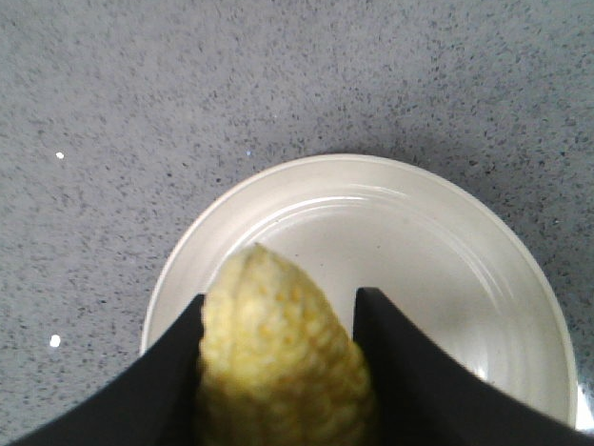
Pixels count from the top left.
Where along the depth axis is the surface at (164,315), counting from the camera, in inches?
Depth: 10.0in.

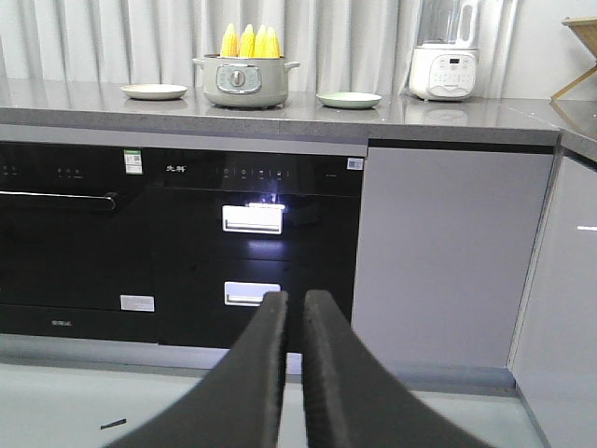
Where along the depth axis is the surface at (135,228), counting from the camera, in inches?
Depth: 51.3in.

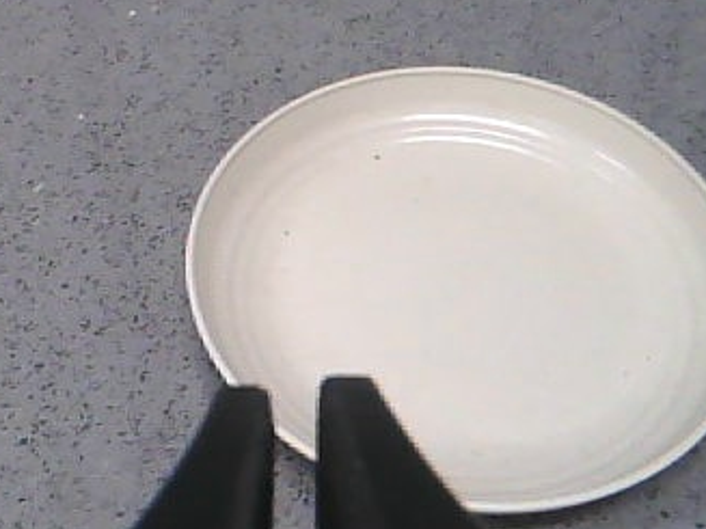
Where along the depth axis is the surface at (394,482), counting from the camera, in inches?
Depth: 3.7in.

